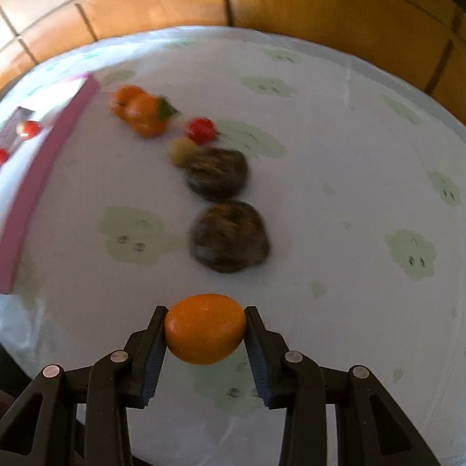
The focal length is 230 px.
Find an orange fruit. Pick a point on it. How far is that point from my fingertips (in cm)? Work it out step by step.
Where the fingertips would meet: pixel (207, 314), depth ≈ 12.9 cm
Orange fruit: pixel (205, 326), depth ≈ 9.4 cm
Ahead = object depth − fingertip depth = 9.4 − 12.9 = -3.5 cm
Right of the fingertips ≈ -0.1 cm
Down from the fingertips ≈ -0.4 cm
Total distance = √(ahead² + right² + down²) = √((-3.5)² + (-0.1)² + (-0.4)²) = 3.5 cm
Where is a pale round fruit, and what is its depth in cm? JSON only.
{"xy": [182, 149], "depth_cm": 17.1}
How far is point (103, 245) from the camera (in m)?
0.168
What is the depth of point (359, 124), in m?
0.179
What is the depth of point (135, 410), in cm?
13.0
